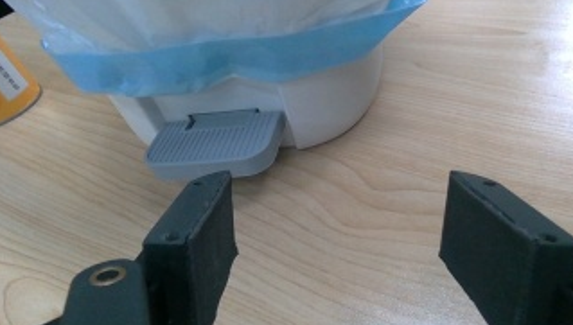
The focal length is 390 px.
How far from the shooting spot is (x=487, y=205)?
0.080 meters

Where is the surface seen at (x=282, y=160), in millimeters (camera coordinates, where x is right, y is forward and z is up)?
(-2, 217, 1)

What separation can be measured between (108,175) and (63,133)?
7.9 centimetres

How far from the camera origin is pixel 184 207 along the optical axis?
85mm

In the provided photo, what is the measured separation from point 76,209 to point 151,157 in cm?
7.0

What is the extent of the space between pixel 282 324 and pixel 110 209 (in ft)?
0.412

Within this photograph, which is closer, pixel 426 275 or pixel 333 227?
pixel 426 275

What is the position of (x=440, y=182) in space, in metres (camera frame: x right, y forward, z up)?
(0.073, 0.181, -0.009)

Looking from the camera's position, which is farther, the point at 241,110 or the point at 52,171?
the point at 52,171

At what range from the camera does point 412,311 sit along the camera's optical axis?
0.141 m

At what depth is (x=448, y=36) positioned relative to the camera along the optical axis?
26.9 cm

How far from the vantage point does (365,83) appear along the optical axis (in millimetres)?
209

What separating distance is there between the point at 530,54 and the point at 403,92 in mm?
82

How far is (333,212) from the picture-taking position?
0.183m

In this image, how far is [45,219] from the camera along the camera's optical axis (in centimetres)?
22.7

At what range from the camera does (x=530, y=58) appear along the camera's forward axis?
0.231 m

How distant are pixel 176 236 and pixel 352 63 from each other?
14.1cm

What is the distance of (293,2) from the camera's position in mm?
149

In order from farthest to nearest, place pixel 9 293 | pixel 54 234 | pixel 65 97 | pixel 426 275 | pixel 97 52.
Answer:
pixel 65 97 > pixel 54 234 > pixel 9 293 > pixel 97 52 > pixel 426 275

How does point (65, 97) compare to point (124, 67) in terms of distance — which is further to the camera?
point (65, 97)

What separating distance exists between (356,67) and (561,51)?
13.8 cm

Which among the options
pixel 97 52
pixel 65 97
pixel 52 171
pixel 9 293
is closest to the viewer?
pixel 97 52

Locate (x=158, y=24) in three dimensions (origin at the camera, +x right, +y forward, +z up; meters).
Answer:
(-0.050, 0.157, 0.054)
